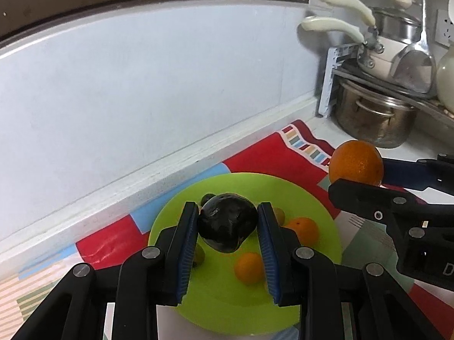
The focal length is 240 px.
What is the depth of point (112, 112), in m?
0.230
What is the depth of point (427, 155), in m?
0.392
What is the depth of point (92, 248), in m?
0.237
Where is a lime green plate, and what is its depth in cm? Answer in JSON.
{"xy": [218, 303], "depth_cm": 19.6}
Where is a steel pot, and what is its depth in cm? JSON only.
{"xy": [367, 122], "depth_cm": 40.7}
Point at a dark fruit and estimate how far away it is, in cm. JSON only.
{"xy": [229, 218], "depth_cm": 10.4}
